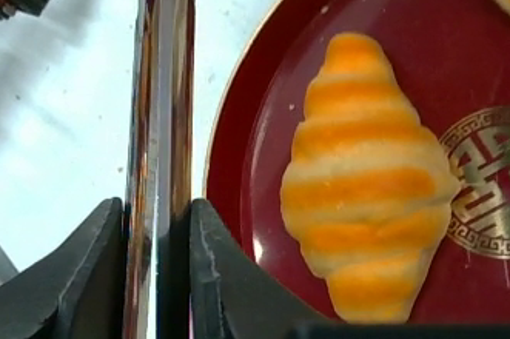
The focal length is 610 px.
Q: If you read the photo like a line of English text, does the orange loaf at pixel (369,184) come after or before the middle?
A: After.
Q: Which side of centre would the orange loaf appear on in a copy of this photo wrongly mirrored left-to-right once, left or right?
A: Left.
